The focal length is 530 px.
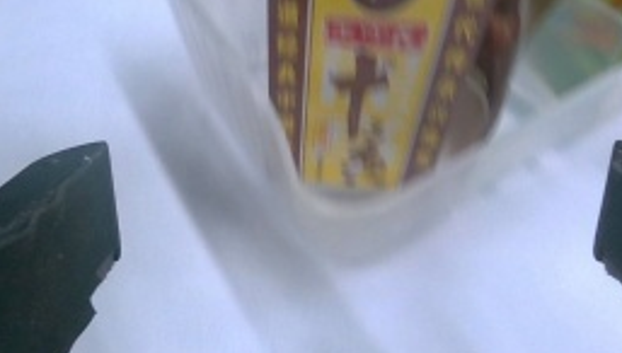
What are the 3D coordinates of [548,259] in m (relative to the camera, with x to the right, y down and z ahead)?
(0.090, 0.031, 0.202)

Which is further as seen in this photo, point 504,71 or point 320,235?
point 320,235

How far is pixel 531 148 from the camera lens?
0.211 metres

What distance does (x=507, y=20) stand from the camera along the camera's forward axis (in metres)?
0.150

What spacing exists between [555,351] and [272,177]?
11.9 centimetres

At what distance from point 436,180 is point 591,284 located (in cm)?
7.8

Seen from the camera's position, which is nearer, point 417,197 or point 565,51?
point 417,197

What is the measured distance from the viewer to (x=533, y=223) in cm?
21.2

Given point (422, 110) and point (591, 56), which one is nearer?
point (422, 110)

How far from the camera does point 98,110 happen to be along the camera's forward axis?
10.38 inches

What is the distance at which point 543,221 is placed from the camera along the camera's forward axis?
21.2 centimetres

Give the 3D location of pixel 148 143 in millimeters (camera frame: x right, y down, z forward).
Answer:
(-77, -16, 248)

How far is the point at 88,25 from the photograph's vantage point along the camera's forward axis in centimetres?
30.7

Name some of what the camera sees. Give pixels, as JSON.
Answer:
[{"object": "tub", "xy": [332, 206]}, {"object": "box", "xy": [381, 13]}]

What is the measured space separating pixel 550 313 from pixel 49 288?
0.173 m

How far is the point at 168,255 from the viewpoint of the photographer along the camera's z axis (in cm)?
21.2

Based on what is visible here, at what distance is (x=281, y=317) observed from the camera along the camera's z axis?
0.194 m

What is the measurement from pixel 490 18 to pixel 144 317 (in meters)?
0.157
